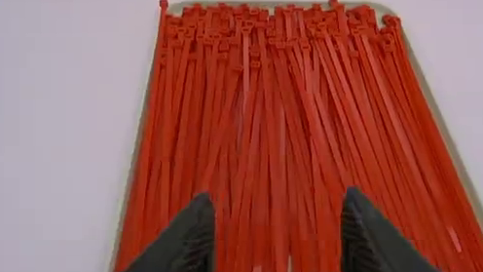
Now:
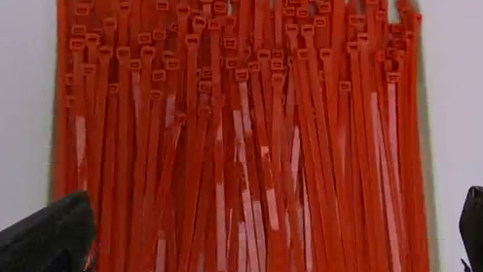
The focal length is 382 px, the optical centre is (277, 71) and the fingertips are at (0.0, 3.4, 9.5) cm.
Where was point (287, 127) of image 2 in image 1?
[315, 75]
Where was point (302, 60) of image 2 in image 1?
[321, 38]
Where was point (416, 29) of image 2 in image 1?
[397, 25]
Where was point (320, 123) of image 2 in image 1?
[339, 70]
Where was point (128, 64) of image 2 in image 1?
[203, 41]
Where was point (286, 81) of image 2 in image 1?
[311, 51]
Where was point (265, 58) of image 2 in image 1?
[295, 40]
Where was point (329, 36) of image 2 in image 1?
[338, 29]
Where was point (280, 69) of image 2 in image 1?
[306, 44]
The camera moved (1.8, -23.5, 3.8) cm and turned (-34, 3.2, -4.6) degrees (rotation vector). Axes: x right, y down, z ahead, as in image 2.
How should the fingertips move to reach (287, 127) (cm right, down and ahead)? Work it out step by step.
Match in image 1: (315, 75)
Lens distortion: small
Corrected for the turn = (315, 75) rotated by (34, -3.2, 4.6) degrees = (308, -177)
Shift in y = -177 - 127 = -304 px
Pixels from centre = -177 - 71 = -248 px
Depth = (focal length * move down - pixels from centre * move ahead) / shift = (382 * (-23.5) - (-248) * 3.8) / (-304) = (-8977 - (-942.4)) / (-304) = -8034.6 / (-304) = 26.4 cm
Right of the camera = (x - centre x) * depth / focal length = (287 - 277) * 26.4 / 382 = 0.7 cm
Down from the camera = (y - centre y) * depth / focal length = (127 - 71) * 26.4 / 382 = 3.9 cm
Offset = (right, down, depth) - fingertips = (0.7, 3.9, 26.4) - (0.0, 3.4, 9.5) = (0.7, 0.5, 16.9) cm
Would closing now pinch that exact spot? no
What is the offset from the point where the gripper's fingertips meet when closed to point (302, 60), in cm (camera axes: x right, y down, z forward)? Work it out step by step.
Match in image 1: (321, 38)
Lens distortion: small
Corrected for the turn = (321, 38) rotated by (34, -3.2, 4.6) degrees = (322, -232)
Shift in y = -232 - 60 = -292 px
Pixels from centre = -232 - 71 = -303 px
Depth = (focal length * move down - pixels from centre * move ahead) / shift = (382 * (-23.5) - (-303) * 3.8) / (-292) = (-8977 - (-1151.4)) / (-292) = -7825.6 / (-292) = 26.8 cm
Right of the camera = (x - centre x) * depth / focal length = (302 - 277) * 26.8 / 382 = 1.8 cm
Down from the camera = (y - centre y) * depth / focal length = (60 - 71) * 26.8 / 382 = -0.8 cm
Offset = (right, down, depth) - fingertips = (1.8, -0.8, 26.8) - (0.0, 3.4, 9.5) = (1.8, -4.2, 17.3) cm
Would closing now pinch that exact spot? no
